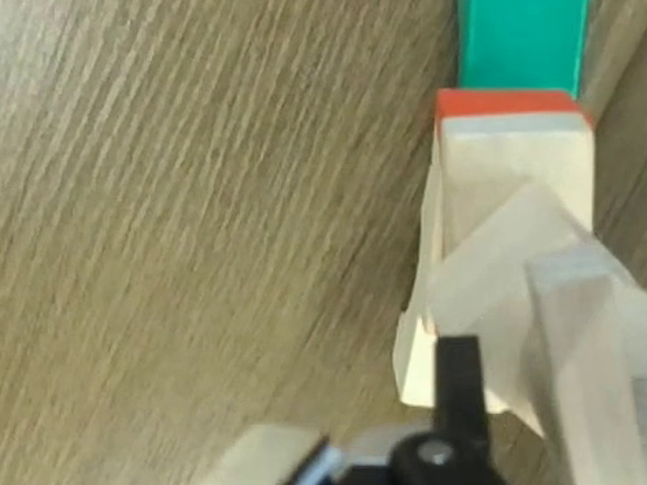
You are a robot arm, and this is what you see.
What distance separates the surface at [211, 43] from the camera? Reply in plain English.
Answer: 27.7 cm, roughly.
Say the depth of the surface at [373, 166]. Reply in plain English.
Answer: 28.9 cm, roughly.
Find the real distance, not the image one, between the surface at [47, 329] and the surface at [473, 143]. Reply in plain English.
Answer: Looks like 15.4 cm.
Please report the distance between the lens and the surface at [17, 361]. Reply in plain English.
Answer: I'd estimate 30.7 cm.
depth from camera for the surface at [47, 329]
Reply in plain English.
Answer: That's 30.4 cm.
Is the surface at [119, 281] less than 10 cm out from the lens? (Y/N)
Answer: N.
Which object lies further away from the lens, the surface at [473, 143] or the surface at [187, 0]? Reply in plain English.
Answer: The surface at [187, 0], it's more distant.
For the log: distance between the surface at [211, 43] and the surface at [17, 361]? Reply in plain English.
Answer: 11.0 cm or so.
